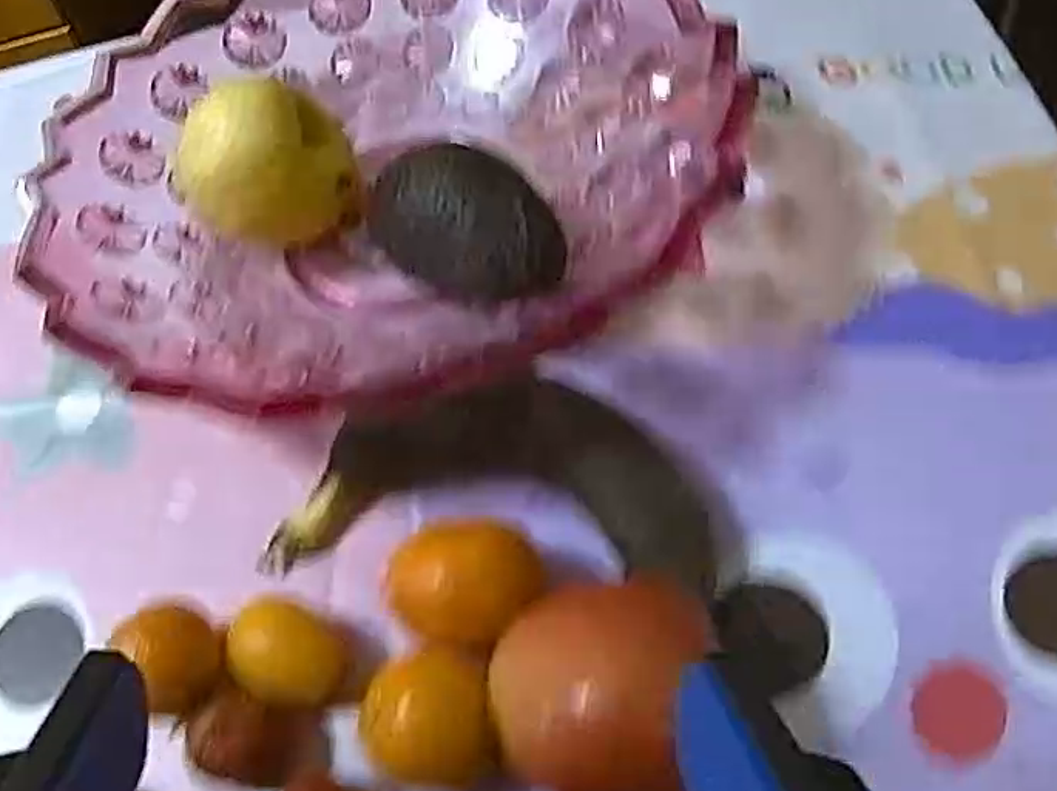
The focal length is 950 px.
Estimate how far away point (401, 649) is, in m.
0.291
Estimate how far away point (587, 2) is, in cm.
37.1
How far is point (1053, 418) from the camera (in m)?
0.283
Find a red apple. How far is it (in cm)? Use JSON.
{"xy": [597, 691], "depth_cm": 21.3}
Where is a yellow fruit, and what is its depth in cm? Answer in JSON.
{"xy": [263, 159], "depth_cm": 33.6}
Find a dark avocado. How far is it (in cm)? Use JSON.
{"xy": [466, 239], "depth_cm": 30.8}
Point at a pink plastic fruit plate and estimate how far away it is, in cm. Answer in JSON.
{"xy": [610, 82], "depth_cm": 36.3}
